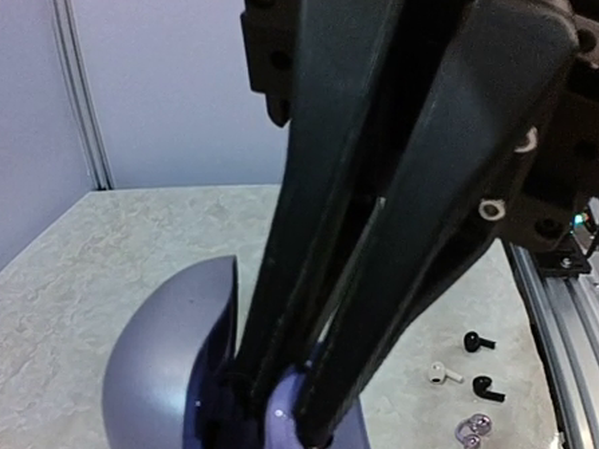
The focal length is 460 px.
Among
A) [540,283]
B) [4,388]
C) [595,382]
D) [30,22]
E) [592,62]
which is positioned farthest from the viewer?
[30,22]

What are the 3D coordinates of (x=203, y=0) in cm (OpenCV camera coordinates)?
(-15.6, -37.1, 68.2)

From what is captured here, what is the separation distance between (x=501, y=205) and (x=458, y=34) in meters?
0.042

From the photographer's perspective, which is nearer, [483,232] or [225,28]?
[483,232]

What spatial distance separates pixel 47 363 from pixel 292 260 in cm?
45.3

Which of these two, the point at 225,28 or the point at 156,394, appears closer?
the point at 156,394

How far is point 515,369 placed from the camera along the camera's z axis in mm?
356

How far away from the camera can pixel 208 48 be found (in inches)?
28.44

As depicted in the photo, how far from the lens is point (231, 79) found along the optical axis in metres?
0.741

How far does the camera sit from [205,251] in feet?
1.915

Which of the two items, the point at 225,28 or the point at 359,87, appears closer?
the point at 359,87

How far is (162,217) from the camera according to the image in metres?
0.681

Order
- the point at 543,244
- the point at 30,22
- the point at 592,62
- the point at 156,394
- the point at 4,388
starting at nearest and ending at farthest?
the point at 156,394 → the point at 592,62 → the point at 543,244 → the point at 4,388 → the point at 30,22

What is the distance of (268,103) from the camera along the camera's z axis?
13.5 cm

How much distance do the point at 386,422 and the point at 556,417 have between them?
5.75 inches

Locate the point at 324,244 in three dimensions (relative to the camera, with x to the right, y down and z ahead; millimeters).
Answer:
(4, 3, 65)

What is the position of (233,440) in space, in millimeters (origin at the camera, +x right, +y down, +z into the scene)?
(-10, 35, 67)

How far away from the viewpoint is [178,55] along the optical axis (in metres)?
0.737

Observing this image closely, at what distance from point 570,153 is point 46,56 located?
850mm

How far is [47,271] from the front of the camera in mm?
573

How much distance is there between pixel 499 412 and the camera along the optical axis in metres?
0.319

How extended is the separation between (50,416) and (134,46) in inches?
25.01

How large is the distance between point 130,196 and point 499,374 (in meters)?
0.656
